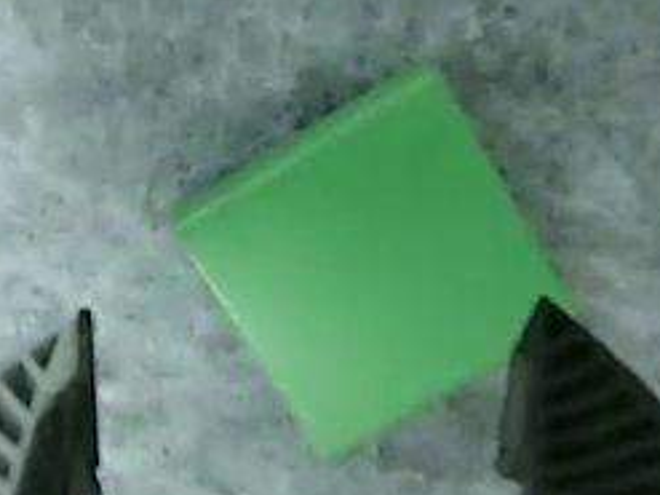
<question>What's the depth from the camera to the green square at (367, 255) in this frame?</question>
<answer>The green square at (367, 255) sits about 14.0 centimetres away.</answer>
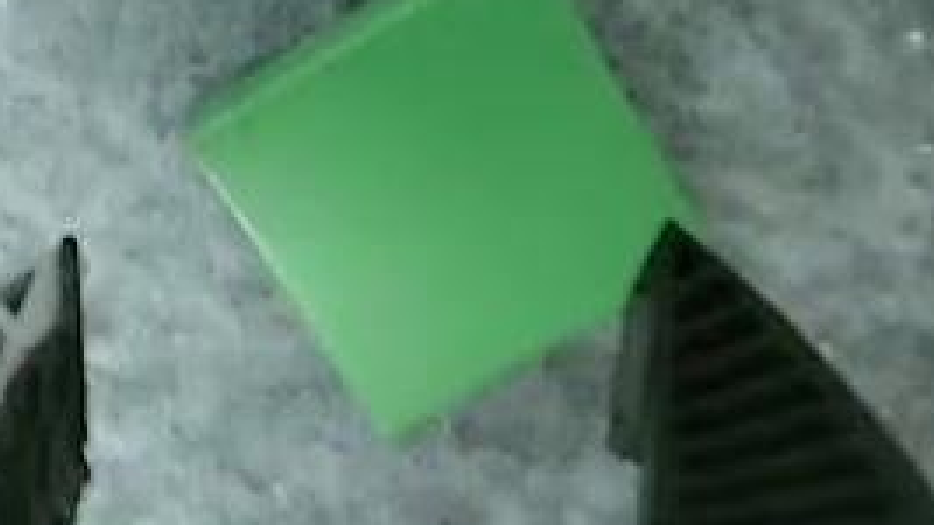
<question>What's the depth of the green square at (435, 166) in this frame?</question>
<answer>The green square at (435, 166) sits about 14.0 centimetres away.</answer>
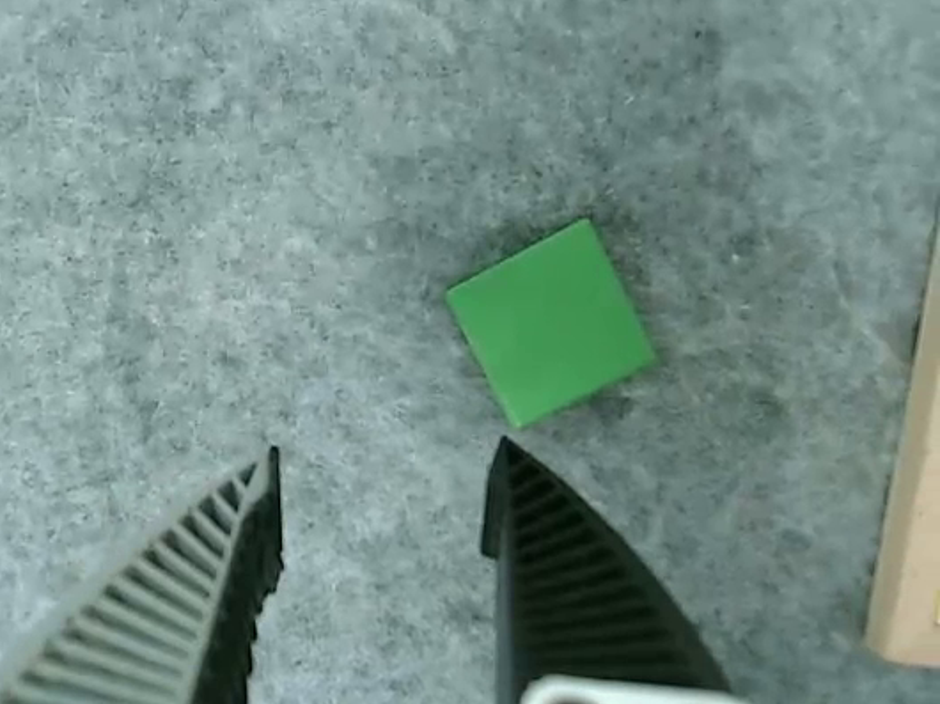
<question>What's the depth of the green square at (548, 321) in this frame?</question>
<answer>The green square at (548, 321) sits about 17.9 centimetres away.</answer>
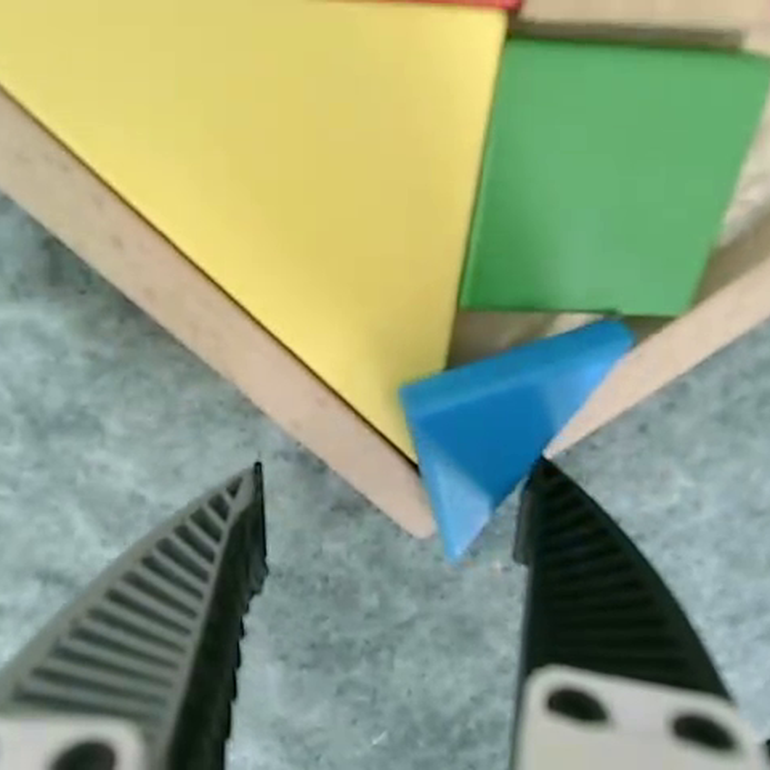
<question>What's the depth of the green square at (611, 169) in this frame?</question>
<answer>The green square at (611, 169) sits about 9.6 centimetres away.</answer>
